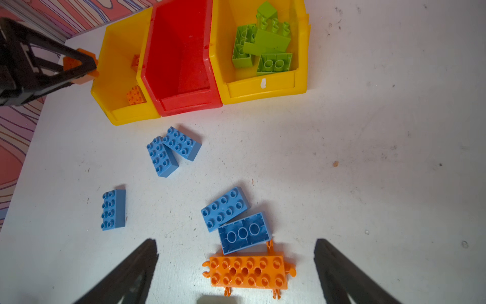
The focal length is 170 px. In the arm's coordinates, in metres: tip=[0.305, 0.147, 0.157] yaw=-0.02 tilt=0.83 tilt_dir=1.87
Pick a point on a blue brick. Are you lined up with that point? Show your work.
Blue brick: pixel (247, 232)
Spot straight below the gripper: (271, 227)
Error right in the image ≈ -0.030 m
Error up in the image ≈ -0.006 m
Image right, in the arm's axes = (cos(yaw), sin(yaw)) = (cos(-0.02), sin(-0.02)) = (1.000, -0.020)
Image up, in the arm's axes = (-sin(yaw), cos(yaw)) = (0.020, 1.000)
Move = error right × image right + error up × image up = -0.030 × (1.000, -0.020) + (-0.006) × (0.020, 1.000) = (-0.030, -0.005) m
New position = tip + move = (0.305, 0.147) + (-0.030, -0.005) = (0.275, 0.142) m
Distance to move = √((-0.030)² + (-0.005)²) = 0.030 m
Lined up (within 0.02 m)? 0.030 ≥ 0.02, so no
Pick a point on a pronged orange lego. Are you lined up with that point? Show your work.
Pronged orange lego: pixel (248, 271)
Spot straight below the gripper: (271, 227)
Error right in the image ≈ -0.029 m
Error up in the image ≈ -0.047 m
Image right, in the arm's axes = (cos(yaw), sin(yaw)) = (cos(-0.02), sin(-0.02)) = (1.000, -0.020)
Image up, in the arm's axes = (-sin(yaw), cos(yaw)) = (0.020, 1.000)
Move = error right × image right + error up × image up = -0.029 × (1.000, -0.020) + (-0.047) × (0.020, 1.000) = (-0.030, -0.046) m
New position = tip + move = (0.305, 0.147) + (-0.030, -0.046) = (0.275, 0.101) m
Distance to move = √((-0.030)² + (-0.046)²) = 0.055 m
Lined up (within 0.02 m)? 0.055 ≥ 0.02, so no
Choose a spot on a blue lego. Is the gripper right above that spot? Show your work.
Blue lego: pixel (114, 197)
Spot straight below the gripper: (271, 227)
Error right in the image ≈ -0.278 m
Error up in the image ≈ 0.037 m
Image right, in the arm's axes = (cos(yaw), sin(yaw)) = (cos(-0.02), sin(-0.02)) = (1.000, -0.020)
Image up, in the arm's axes = (-sin(yaw), cos(yaw)) = (0.020, 1.000)
Move = error right × image right + error up × image up = -0.278 × (1.000, -0.020) + 0.037 × (0.020, 1.000) = (-0.277, 0.043) m
New position = tip + move = (0.305, 0.147) + (-0.277, 0.043) = (0.028, 0.190) m
Distance to move = √((-0.277)² + 0.043²) = 0.280 m
Lined up (within 0.02 m)? 0.280 ≥ 0.02, so no
